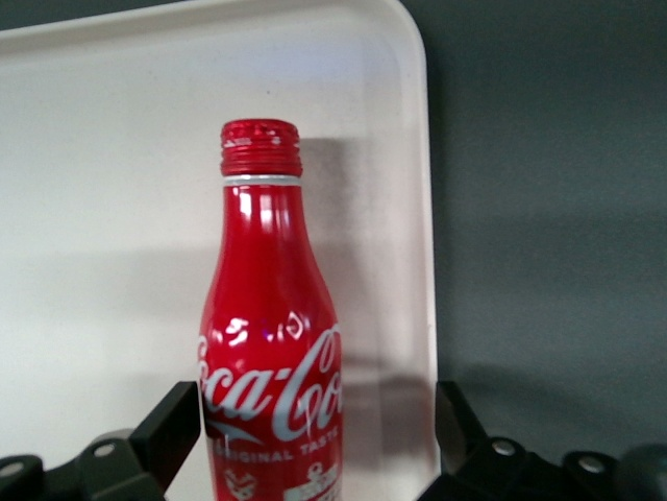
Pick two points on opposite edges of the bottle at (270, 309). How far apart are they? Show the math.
Real size ≈ 4.4 cm
Opposite edges: (203, 311), (333, 309)
Size in the image = √((333 - 203)² + (311 - 309)²) = 130 px
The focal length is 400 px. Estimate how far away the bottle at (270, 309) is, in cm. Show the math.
Depth = focal length · real size / size in the image = 400 · 4.4 / 130 = 13.5 cm
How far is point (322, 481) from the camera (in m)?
0.14
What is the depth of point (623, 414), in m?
0.16
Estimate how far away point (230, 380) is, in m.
0.13
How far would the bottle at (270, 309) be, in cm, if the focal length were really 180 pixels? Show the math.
Depth = focal length · real size / size in the image = 180 · 4.4 / 130 = 6.1 cm
